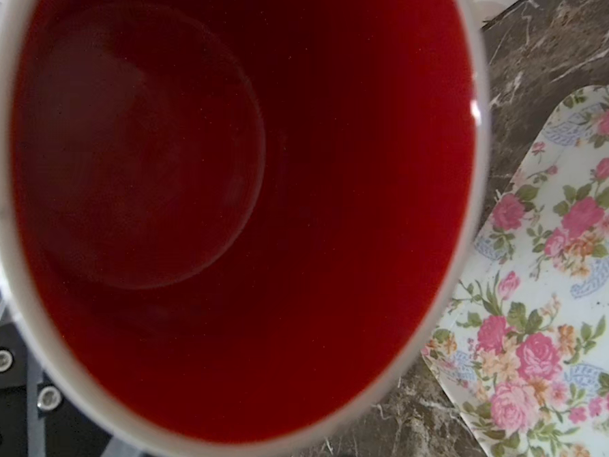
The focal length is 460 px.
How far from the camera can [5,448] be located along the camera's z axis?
0.457 feet

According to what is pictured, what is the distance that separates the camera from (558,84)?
37.4cm

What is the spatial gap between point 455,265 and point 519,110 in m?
0.373

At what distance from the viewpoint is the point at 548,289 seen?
0.317 metres

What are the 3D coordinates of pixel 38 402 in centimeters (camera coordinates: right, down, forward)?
(-8.2, 5.0, 13.2)

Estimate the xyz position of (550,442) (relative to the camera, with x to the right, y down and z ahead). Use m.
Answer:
(0.135, 0.113, 0.282)

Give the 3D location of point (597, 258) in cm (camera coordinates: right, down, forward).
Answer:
(16.8, 1.6, 29.5)

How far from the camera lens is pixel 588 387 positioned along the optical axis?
0.273 meters

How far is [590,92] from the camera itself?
32.5 centimetres

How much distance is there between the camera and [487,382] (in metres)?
0.333

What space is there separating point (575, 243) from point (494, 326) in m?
0.073

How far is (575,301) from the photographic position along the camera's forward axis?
29.7cm

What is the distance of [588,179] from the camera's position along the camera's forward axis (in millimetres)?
319

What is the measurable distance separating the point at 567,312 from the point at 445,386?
0.103m

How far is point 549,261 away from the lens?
32.2 cm
